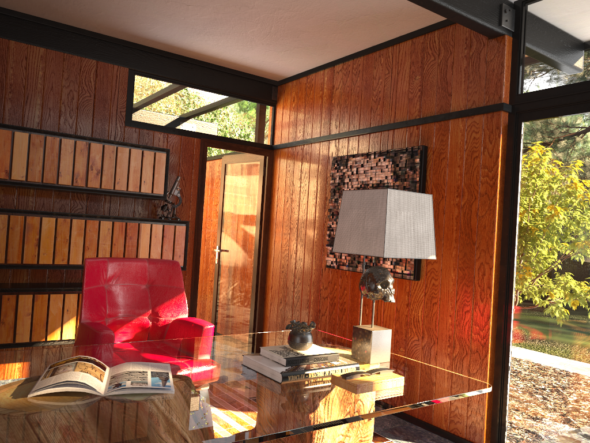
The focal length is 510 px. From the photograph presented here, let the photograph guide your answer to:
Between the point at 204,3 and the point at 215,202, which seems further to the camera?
the point at 215,202

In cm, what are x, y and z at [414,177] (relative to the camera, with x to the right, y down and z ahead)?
(77, -28, 330)

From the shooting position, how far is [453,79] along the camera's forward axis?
10.5 feet

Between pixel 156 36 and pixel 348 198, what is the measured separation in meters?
2.46

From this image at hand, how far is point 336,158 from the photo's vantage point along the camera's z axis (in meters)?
3.97

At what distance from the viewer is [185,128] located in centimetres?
434

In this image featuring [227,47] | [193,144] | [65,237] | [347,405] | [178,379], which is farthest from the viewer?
[193,144]

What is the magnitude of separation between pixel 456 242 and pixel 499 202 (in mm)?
355

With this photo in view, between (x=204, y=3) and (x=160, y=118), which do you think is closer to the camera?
(x=204, y=3)

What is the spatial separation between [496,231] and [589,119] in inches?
29.1

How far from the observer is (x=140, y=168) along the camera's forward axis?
3.80 m

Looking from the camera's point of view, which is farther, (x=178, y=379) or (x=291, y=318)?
(x=291, y=318)

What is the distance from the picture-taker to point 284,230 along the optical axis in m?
4.60

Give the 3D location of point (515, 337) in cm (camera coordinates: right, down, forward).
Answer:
(122, 64, 283)

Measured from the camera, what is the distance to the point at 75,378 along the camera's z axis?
156 cm

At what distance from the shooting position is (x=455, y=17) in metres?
2.73

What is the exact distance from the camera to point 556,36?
2.75 metres

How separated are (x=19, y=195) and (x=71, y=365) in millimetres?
2352

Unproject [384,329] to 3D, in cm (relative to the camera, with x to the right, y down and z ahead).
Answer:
(39, 47, 220)

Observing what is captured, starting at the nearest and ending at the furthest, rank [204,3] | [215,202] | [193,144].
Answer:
1. [204,3]
2. [193,144]
3. [215,202]

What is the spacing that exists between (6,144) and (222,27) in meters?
1.63

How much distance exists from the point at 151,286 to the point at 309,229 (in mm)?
1618

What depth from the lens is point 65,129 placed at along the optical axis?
12.4ft
